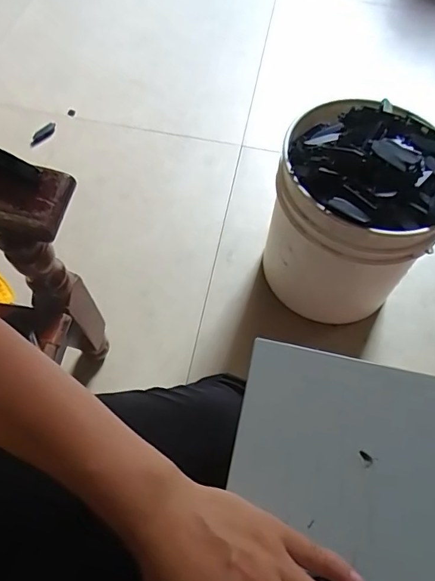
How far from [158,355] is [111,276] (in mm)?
195

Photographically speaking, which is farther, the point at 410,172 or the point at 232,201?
the point at 232,201

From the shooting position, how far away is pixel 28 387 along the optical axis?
309mm

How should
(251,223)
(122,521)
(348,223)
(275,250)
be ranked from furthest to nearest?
(251,223)
(275,250)
(348,223)
(122,521)

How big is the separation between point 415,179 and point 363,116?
0.497 feet

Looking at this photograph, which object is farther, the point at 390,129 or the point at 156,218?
the point at 156,218

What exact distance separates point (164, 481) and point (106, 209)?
91.6 centimetres

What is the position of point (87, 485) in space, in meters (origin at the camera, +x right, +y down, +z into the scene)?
(-0.081, 0.122, 0.291)

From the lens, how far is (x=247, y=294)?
39.92 inches

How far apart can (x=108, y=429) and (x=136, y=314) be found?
26.44 inches

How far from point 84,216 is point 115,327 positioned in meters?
0.302

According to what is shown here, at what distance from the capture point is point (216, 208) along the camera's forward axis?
1119 millimetres

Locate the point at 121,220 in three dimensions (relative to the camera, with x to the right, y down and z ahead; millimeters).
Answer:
(-228, -167, 1094)

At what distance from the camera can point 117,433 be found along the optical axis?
12.25 inches

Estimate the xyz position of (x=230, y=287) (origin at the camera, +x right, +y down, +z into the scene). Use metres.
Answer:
(0.030, -0.007, 1.023)

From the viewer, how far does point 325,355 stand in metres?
0.362

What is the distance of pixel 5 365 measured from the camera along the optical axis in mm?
308

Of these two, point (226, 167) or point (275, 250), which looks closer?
point (275, 250)

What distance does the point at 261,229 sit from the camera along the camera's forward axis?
45.44 inches

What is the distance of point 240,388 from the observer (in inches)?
18.27

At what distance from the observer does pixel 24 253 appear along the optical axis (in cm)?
54.5

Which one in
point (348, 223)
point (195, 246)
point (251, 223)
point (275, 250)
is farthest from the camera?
point (251, 223)

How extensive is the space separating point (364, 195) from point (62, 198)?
1.419ft
